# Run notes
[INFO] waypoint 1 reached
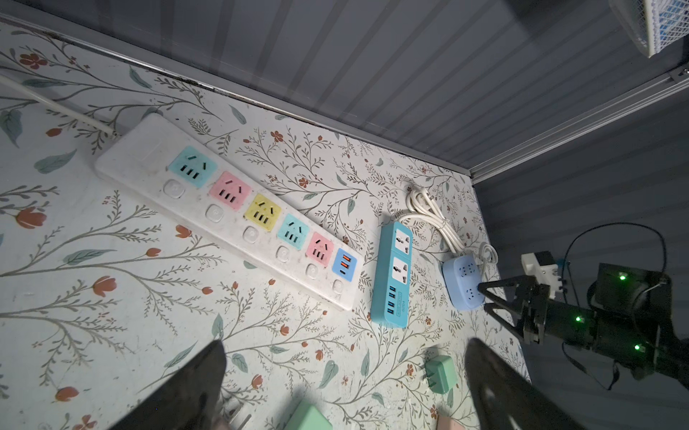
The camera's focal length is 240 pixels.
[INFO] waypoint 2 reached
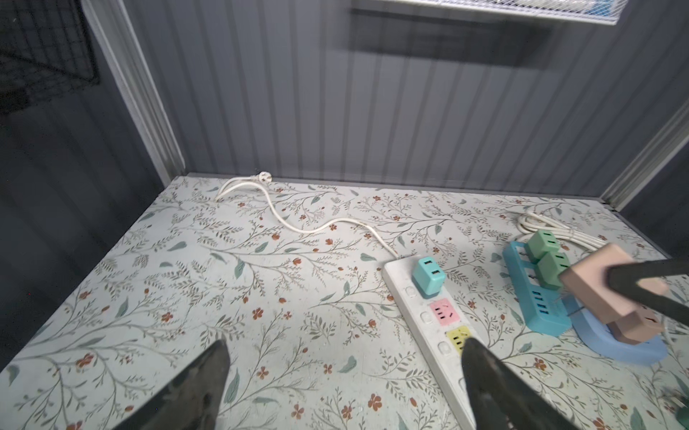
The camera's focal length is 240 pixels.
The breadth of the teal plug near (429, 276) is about 44 mm.
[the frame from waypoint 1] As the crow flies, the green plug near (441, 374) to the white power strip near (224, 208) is 392 mm.
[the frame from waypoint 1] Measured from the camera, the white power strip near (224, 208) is 262 mm away.
